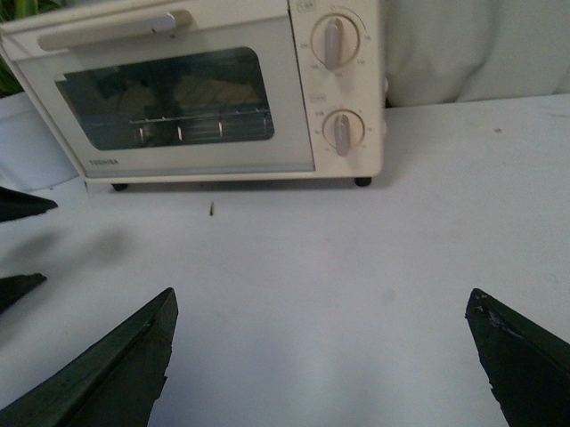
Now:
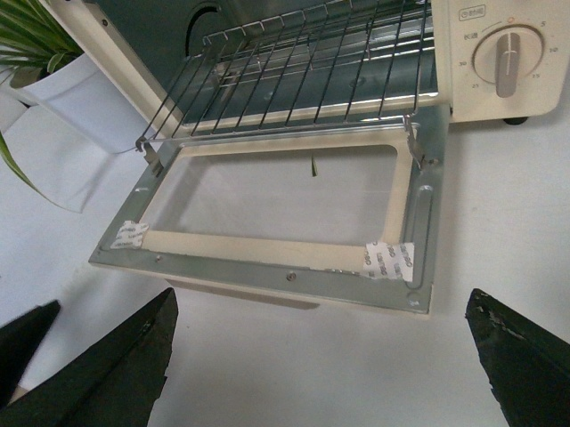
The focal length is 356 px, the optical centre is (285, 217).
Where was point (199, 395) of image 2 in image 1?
hidden
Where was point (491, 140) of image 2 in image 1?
[345, 195]
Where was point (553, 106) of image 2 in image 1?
[379, 169]
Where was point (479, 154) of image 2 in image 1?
[336, 204]
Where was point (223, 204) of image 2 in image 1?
[127, 234]
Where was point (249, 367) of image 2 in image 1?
hidden
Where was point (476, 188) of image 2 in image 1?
[331, 225]
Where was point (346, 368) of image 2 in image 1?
[210, 356]
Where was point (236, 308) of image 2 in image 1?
[120, 315]
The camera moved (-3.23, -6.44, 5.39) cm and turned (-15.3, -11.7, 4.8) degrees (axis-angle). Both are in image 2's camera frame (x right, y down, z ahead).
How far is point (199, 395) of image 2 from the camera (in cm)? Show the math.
Match in image 1: hidden, so can't triangulate
Estimated depth ≈ 24.9 cm
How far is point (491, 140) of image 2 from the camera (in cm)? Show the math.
Match in image 1: (345, 195)
Lens distortion: small
Corrected for the turn = (345, 195) rotated by (15.3, 11.7, -4.8) degrees = (423, 82)
Parallax in x = 423 - 491 = -68 px
Pixels from centre = 423 - 285 = 138 px
Depth = (focal length * move right - pixels from centre * move ahead) / parallax = (356 * (-3.23) - 138 * 5.39) / (-68) = (-1149.88 - 743.82) / (-68) = -1893.7 / (-68) = 27.8 cm
